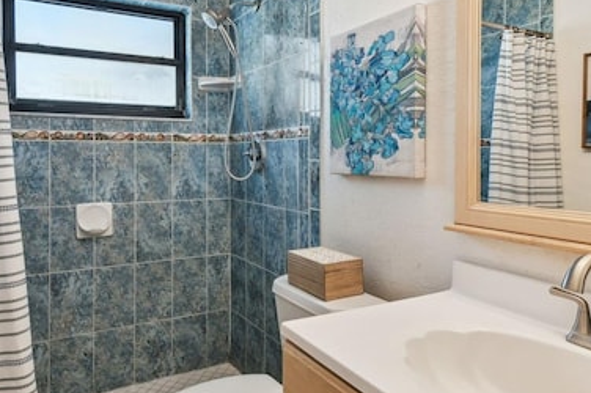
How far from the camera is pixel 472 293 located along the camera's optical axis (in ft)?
3.84

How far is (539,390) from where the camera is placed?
36.2 inches

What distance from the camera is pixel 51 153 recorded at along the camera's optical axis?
2.01 m

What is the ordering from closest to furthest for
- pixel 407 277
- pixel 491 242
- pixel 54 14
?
pixel 491 242
pixel 407 277
pixel 54 14

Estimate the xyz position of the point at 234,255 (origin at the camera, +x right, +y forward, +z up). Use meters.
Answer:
(-0.35, 2.52, -0.32)

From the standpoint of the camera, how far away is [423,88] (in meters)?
1.28

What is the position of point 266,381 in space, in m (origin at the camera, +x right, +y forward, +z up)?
(-0.11, 1.65, -0.66)

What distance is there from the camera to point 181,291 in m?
2.43

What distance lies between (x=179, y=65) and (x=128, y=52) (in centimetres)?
28

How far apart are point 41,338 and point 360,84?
1872 millimetres

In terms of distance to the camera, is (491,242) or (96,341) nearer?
(491,242)

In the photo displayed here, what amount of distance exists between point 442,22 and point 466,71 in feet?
0.58

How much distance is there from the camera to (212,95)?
2403mm

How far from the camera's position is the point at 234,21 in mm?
2376

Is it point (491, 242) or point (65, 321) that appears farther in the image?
point (65, 321)

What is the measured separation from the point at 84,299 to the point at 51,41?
4.28ft

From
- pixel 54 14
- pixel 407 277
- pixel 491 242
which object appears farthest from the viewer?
pixel 54 14

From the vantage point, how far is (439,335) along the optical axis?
0.98m

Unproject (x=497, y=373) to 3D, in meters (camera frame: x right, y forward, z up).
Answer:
(0.40, 0.97, -0.35)

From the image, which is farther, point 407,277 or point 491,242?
point 407,277

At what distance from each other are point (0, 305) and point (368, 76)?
131cm

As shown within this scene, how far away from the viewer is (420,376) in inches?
34.8

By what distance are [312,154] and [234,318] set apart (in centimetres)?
119
